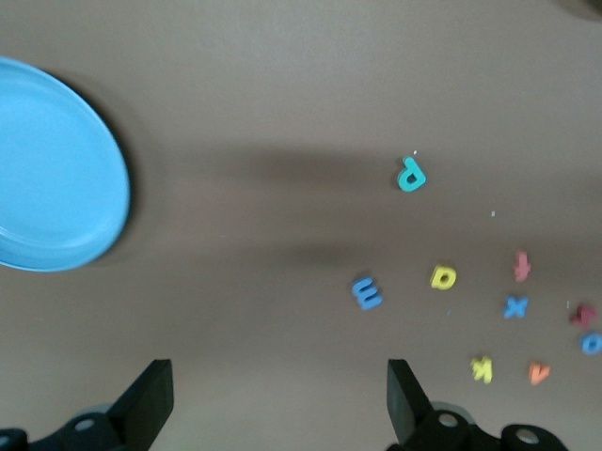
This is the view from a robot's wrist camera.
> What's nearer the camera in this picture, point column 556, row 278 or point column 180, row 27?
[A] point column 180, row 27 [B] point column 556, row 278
A
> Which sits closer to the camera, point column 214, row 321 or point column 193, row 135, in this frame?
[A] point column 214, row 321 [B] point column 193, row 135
B
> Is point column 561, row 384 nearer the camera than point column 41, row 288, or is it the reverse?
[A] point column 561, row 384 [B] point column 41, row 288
B
